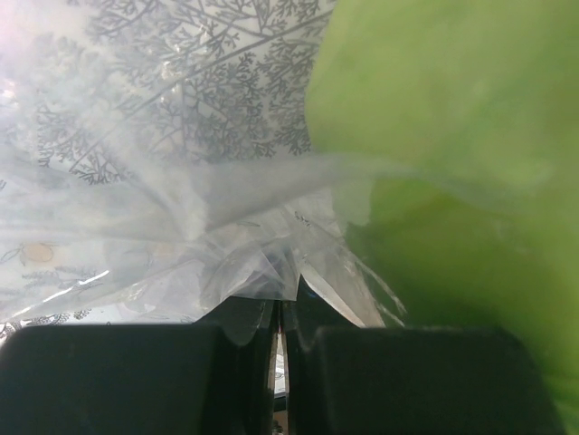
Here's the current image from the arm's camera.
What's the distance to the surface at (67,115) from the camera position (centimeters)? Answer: ~10.3 centimeters
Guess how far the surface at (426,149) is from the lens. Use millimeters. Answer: ~110 millimeters
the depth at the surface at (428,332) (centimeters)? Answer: ~3.3 centimeters
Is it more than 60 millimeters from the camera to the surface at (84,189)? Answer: yes
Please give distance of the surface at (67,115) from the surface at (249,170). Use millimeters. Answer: ~56 millimeters
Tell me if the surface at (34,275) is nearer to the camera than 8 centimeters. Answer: no
